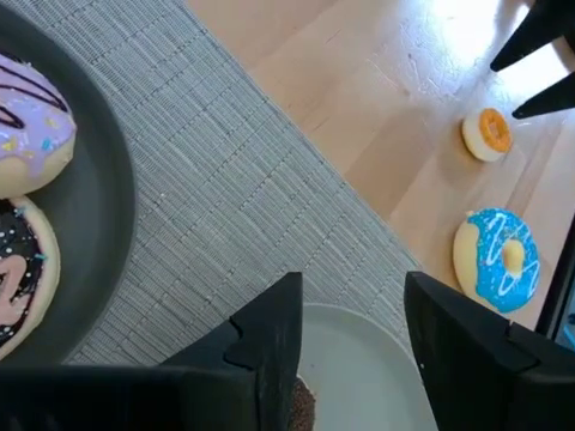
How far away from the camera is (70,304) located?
0.171m

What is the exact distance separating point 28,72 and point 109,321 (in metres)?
0.116

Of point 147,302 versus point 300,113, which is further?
point 300,113

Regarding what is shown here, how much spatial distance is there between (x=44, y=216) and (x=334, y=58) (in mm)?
220

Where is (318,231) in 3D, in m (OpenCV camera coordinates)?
(0.020, 0.011, 0.253)

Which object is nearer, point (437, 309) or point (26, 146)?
point (437, 309)

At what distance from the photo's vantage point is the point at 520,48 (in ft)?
1.031

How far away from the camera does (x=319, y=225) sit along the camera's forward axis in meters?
0.254

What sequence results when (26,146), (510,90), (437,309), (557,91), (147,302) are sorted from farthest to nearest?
(510,90) > (557,91) > (147,302) > (26,146) > (437,309)

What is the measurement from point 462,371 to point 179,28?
24.1 cm

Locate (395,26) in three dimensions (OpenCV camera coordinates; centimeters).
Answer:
(9.4, -16.3, 33.0)

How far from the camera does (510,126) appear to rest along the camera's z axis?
384 mm

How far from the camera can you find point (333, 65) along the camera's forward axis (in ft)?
0.946

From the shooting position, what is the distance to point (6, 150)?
0.136 meters

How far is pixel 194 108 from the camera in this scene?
9.10 inches

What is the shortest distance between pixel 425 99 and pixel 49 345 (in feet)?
1.032

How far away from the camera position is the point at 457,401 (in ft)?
0.230

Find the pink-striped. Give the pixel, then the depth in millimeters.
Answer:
(6, 299), 146 millimeters
